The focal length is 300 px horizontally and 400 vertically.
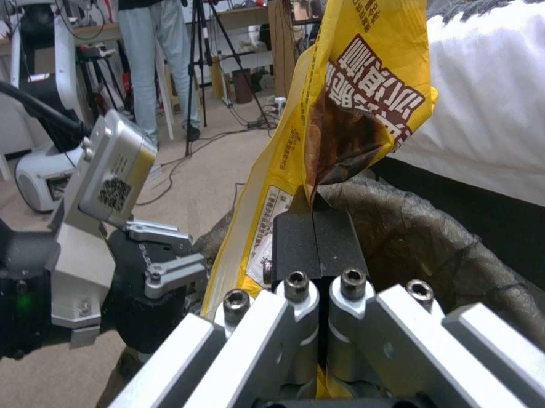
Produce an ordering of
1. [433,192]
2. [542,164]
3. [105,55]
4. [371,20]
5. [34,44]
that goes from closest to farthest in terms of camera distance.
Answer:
1. [371,20]
2. [542,164]
3. [433,192]
4. [34,44]
5. [105,55]

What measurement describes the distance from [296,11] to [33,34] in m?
1.50

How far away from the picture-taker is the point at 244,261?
0.17 meters

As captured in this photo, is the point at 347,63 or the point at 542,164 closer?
the point at 347,63

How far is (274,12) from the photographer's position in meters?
2.31

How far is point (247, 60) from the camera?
112.81 inches

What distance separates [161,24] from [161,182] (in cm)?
89.0

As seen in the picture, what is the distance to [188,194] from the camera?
4.978 feet

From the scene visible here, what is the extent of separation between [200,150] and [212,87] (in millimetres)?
1202

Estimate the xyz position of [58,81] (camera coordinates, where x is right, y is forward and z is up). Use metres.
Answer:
(-1.033, 1.464, 0.446)

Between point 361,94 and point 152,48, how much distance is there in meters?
2.19

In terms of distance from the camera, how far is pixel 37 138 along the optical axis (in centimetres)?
250.6

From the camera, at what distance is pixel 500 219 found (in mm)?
547

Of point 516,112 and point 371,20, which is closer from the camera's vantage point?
point 371,20

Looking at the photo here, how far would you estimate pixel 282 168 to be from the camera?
15.9 cm

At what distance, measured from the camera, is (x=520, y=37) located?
1.412 ft

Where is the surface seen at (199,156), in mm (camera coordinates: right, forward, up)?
(-461, 1904, 222)

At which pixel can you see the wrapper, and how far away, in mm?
(354, 82), 143 mm
